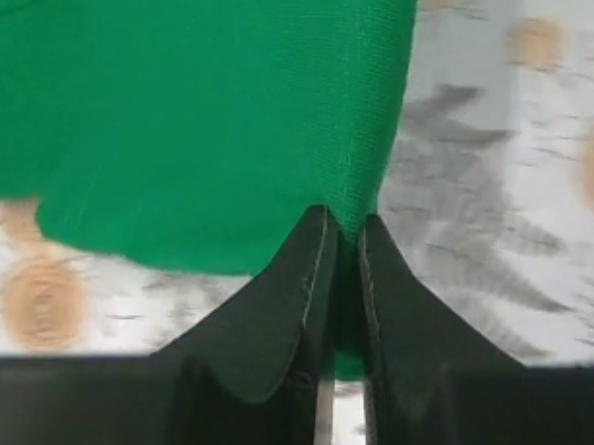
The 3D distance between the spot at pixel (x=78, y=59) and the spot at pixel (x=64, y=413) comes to 0.280 m.
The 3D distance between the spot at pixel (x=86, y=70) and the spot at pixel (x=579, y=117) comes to 0.186 m.
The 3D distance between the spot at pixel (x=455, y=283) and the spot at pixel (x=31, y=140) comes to 0.176 m.
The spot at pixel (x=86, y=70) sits 0.293 m from the camera.
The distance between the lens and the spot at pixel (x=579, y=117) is 0.263 m.
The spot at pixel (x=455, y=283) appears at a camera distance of 0.279 m.
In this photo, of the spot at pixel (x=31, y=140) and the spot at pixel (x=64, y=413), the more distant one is the spot at pixel (x=31, y=140).
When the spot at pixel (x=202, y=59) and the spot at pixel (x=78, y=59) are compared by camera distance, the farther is the spot at pixel (x=78, y=59).
